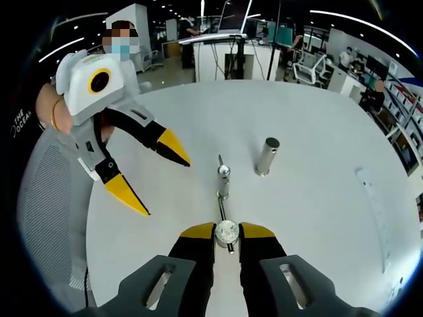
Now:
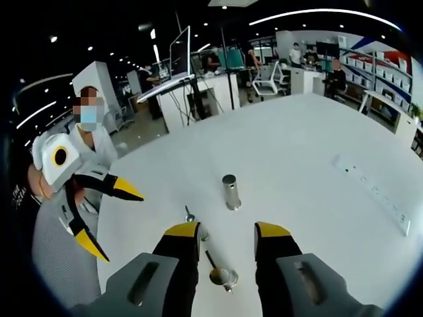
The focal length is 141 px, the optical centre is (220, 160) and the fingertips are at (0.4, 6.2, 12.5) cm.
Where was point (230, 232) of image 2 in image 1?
[252, 197]
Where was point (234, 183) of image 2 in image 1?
[277, 148]
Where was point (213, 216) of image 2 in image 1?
[239, 175]
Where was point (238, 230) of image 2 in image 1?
[260, 198]
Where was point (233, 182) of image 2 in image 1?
[276, 147]
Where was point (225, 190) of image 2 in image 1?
[263, 153]
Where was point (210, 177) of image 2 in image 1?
[243, 135]
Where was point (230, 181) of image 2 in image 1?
[273, 144]
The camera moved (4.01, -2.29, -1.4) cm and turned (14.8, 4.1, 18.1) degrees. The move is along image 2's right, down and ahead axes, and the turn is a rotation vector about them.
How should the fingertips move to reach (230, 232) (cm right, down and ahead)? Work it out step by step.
In image 1: (252, 197)
Lens distortion: small
With the camera's turn undone = (252, 197) rotated by (-14.8, -4.1, -18.1) degrees = (261, 226)
Parallax in x = 261 - 230 = 31 px
Pixels from centre = 261 - 220 = 41 px
Depth = (focal length * move right - pixels from centre * move ahead) / parallax = (141 * 4.01 - 41 * (-1.4)) / 31 = (565.41 - (-57.4)) / 31 = 622.81 / 31 = 20.1 cm
Right of the camera ≈ 1.7 cm
Down from the camera ≈ 11.2 cm
Offset = (right, down, depth) - fingertips = (1.7, 11.2, 20.1) - (0.4, 6.2, 12.5) = (1.3, 5.0, 7.6) cm
Would closing now pinch that exact spot? no
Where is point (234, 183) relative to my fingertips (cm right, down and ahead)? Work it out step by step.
In image 1: (277, 148)
Lens distortion: too large to triangulate
Estimated depth ≈ 18.5 cm
Right of the camera = (x - centre x) * depth / focal length = (234 - 220) * 18.5 / 141 = 1.8 cm
Down from the camera = (y - centre y) * depth / focal length = (183 - 160) * 18.5 / 141 = 3.0 cm
Offset = (right, down, depth) - fingertips = (1.8, 3.0, 18.5) - (0.4, 6.2, 12.5) = (1.4, -3.2, 6.0) cm
Would closing now pinch that exact spot? no
